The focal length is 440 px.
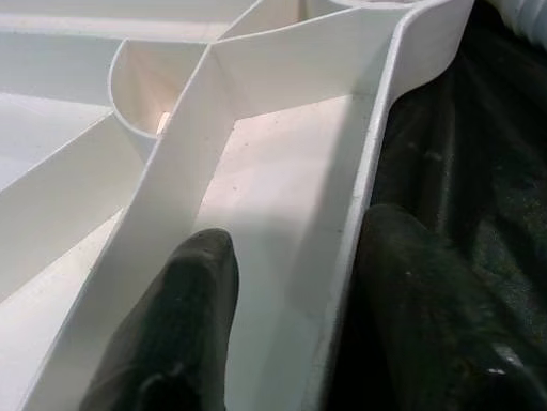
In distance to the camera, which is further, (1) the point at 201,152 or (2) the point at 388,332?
(1) the point at 201,152

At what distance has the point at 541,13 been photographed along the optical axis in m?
0.142

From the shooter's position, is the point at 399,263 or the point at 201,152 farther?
the point at 201,152

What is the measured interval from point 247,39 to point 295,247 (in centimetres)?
6.7

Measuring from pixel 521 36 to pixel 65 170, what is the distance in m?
0.160

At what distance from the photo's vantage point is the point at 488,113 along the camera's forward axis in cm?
14.0

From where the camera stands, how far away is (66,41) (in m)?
0.155

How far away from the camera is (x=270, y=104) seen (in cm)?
15.7

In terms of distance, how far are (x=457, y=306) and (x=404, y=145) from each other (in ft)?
0.282

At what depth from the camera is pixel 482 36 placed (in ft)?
0.511

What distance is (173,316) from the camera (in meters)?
0.062

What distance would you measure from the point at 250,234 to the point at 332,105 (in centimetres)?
5.4

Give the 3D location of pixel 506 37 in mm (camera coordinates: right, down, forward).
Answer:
(82, -59, 154)

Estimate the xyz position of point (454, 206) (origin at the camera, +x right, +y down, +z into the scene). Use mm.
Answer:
(51, 0, 125)

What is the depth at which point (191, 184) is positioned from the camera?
5.54 inches

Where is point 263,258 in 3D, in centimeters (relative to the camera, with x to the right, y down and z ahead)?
(-0.3, 1.6, 13.6)

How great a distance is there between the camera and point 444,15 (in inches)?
5.51

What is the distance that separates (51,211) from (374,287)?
10.6 centimetres

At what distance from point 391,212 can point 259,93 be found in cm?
7.9

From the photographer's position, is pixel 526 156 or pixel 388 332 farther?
pixel 526 156

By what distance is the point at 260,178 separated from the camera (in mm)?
142
